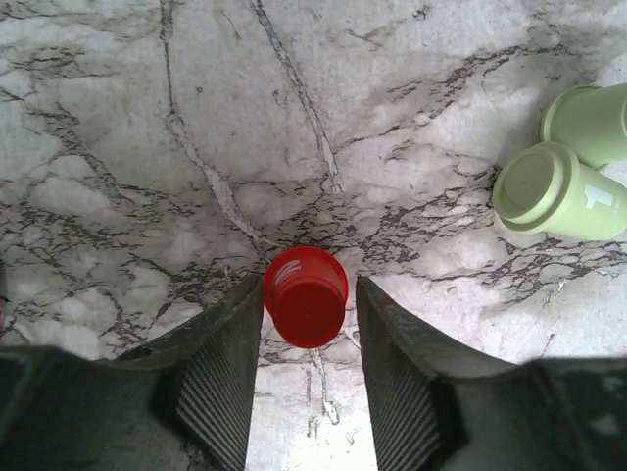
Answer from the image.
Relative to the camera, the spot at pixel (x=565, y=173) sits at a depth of 5.3 inches.
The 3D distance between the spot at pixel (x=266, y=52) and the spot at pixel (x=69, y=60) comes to 3.4 inches.
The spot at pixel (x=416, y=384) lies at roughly 2.4 inches from the camera.
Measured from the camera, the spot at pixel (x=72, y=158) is 6.6 inches away.
